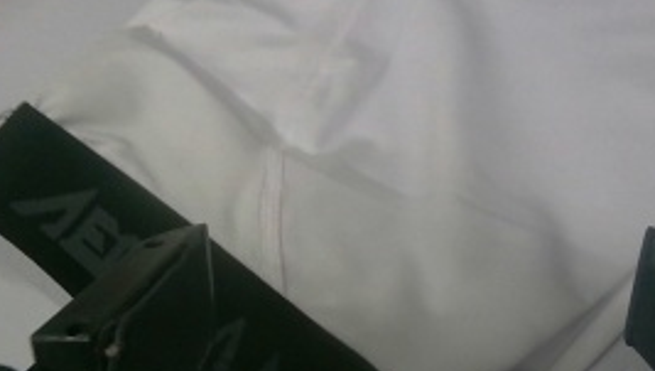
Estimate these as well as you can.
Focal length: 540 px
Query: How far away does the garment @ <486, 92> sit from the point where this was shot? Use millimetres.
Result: Approximately 168 mm
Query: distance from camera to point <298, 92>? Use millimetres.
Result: Approximately 185 mm
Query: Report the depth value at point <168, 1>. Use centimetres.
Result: Approximately 24.3 cm
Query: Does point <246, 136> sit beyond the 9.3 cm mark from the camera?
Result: Yes
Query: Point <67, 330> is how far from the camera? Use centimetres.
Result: Approximately 6.4 cm
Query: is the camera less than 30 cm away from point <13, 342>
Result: Yes
